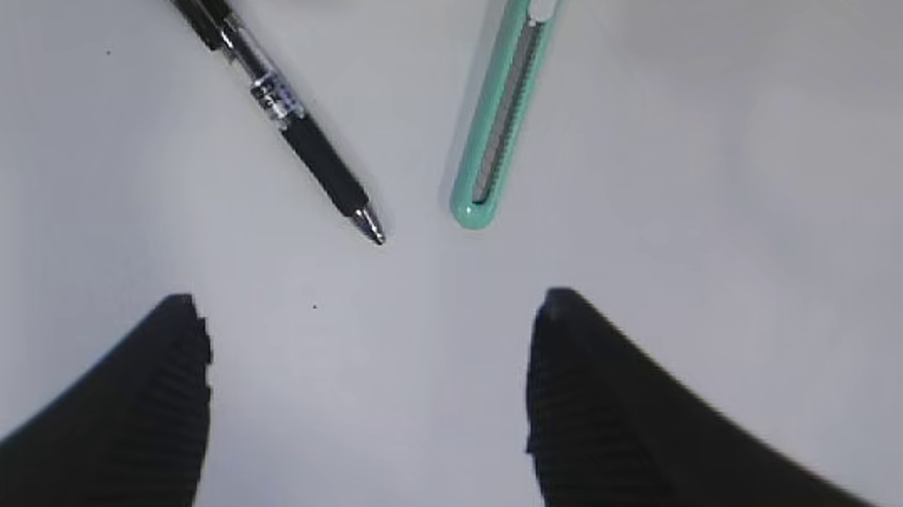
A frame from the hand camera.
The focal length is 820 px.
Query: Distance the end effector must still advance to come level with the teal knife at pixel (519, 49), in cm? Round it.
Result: 18 cm
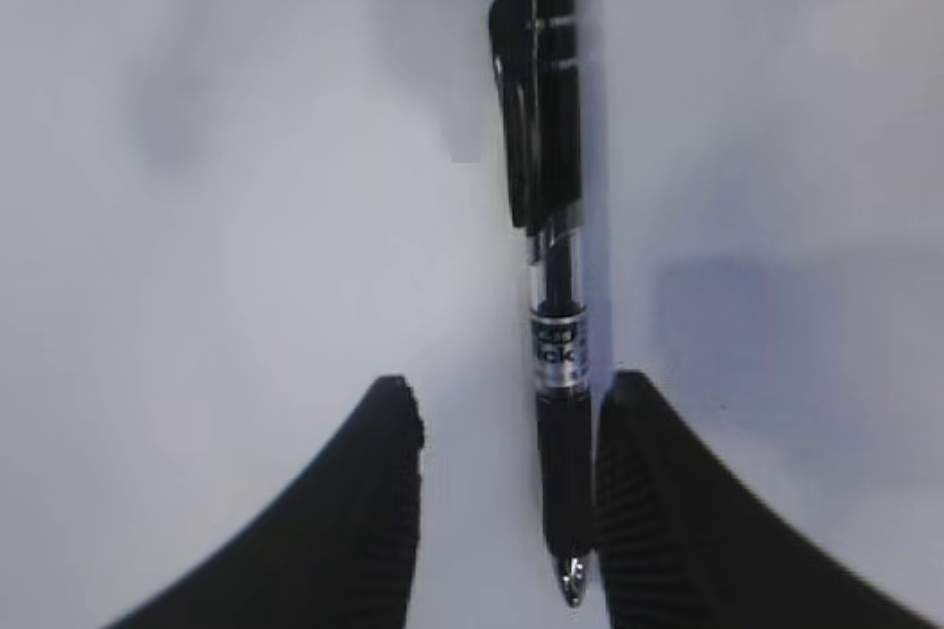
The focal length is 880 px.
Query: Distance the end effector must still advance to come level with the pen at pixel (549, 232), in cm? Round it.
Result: 5 cm
